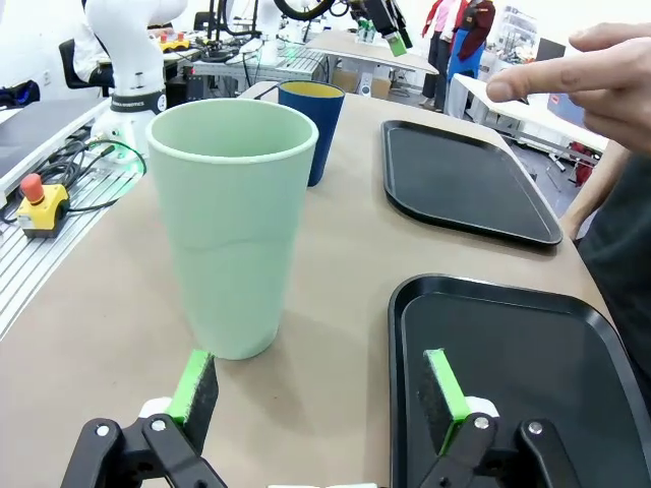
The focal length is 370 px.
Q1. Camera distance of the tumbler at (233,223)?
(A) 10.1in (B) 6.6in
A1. B

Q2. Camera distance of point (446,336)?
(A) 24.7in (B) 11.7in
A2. B

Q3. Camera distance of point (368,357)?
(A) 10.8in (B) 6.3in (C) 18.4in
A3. A

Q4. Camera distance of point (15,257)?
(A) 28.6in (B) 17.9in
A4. B

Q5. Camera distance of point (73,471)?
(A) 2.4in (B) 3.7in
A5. A

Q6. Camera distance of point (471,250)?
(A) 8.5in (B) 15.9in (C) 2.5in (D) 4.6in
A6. B

